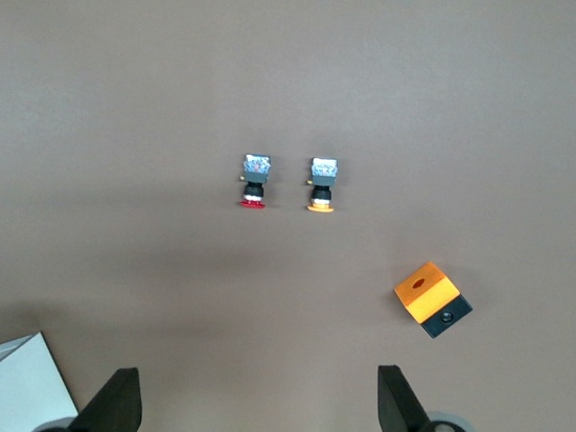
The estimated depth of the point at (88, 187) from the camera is 24 inches.
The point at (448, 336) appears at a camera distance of 26 inches.
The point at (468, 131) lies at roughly 23 inches from the camera.
